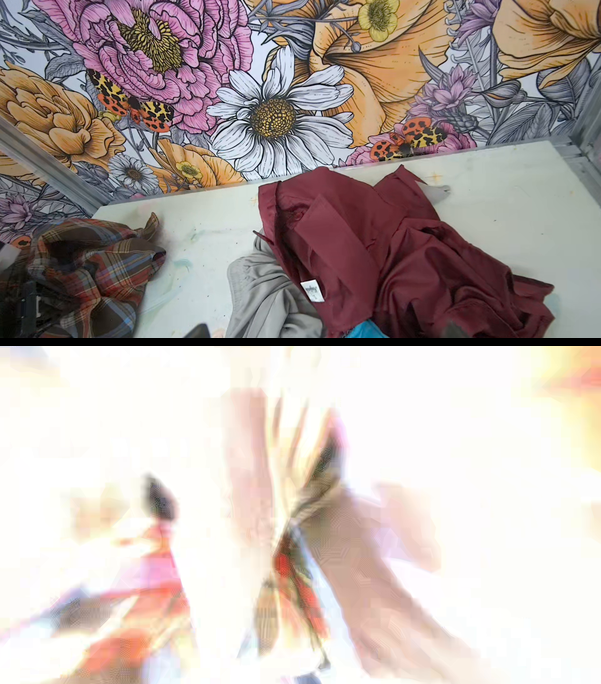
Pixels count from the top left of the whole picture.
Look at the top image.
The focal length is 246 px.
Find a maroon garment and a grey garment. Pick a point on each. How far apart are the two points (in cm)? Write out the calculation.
Maroon garment: pixel (380, 252), depth ≈ 29.4 cm
Grey garment: pixel (269, 318), depth ≈ 30.7 cm
Offset in the image plane ≈ 15.6 cm
Depth offset = 30.7 − 29.4 = 1.3 cm
Straight-line distance = √(offset in the image plane² + depth offset²) = √(15.6² + 1.3²) = 15.7 cm
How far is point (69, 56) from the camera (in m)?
0.451
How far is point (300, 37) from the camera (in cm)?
39.1
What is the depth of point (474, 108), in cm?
44.7
